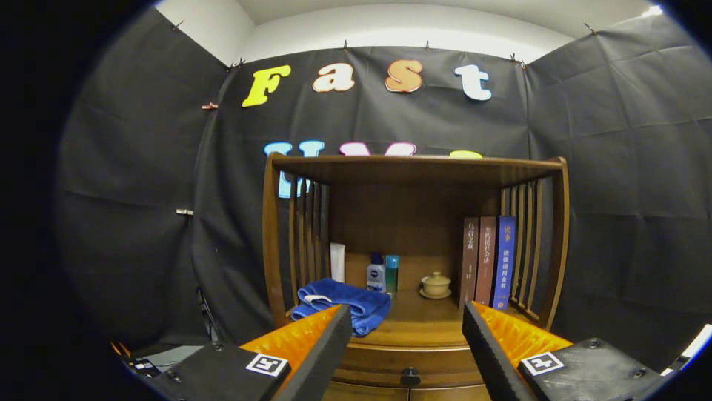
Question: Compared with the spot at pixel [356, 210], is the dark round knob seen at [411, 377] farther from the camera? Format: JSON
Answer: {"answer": false}

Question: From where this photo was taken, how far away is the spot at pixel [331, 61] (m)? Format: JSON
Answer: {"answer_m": 1.306}

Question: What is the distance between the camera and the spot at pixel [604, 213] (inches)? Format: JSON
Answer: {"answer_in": 21.9}

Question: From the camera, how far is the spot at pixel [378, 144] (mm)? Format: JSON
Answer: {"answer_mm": 1141}

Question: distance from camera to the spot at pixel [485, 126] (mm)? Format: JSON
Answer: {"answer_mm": 1063}

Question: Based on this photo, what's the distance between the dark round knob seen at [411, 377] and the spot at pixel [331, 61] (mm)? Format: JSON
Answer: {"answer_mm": 1726}

